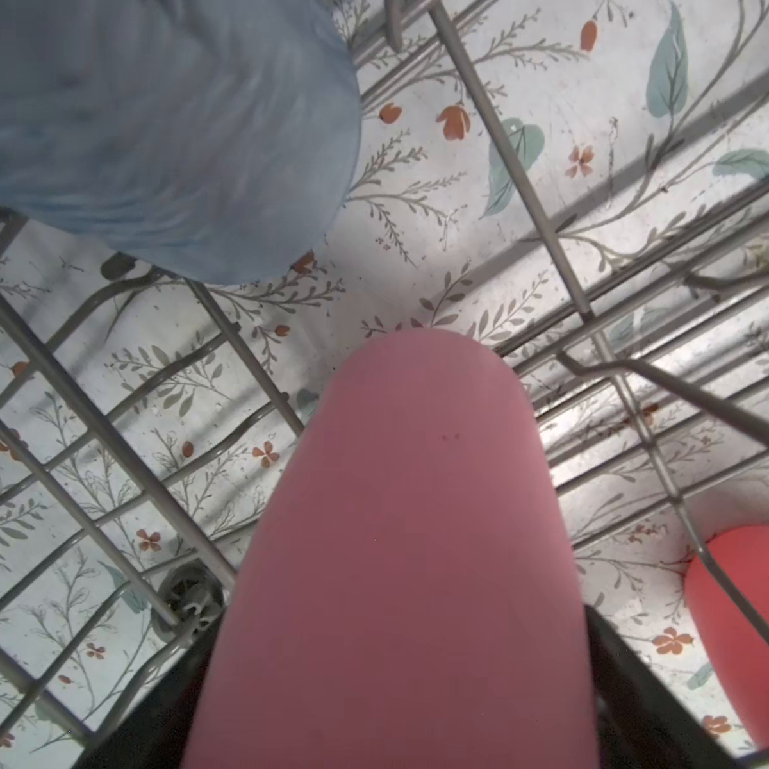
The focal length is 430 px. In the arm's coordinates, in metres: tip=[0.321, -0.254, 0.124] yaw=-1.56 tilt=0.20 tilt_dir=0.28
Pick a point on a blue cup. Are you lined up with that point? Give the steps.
Blue cup: at (91, 121)
Where the gripper would land: (418, 433)
Error right in the picture ≈ -0.044 m
Error up in the picture ≈ 0.092 m
Picture right, in the arm's axes = (cos(yaw), sin(yaw)) = (cos(-1.56), sin(-1.56)) = (0.011, -1.000)
Picture up, in the arm's axes = (-sin(yaw), cos(yaw)) = (1.000, 0.011)
Move = error right × picture right + error up × picture up = -0.044 × (0.011, -1.000) + 0.092 × (1.000, 0.011) = (0.092, 0.045) m
New position = tip + move = (0.321, -0.254) + (0.092, 0.045) = (0.413, -0.209) m
Distance to move = √(0.092² + 0.045²) = 0.102 m
Lined up (within 0.02 m)? 0.102 ≥ 0.02, so no
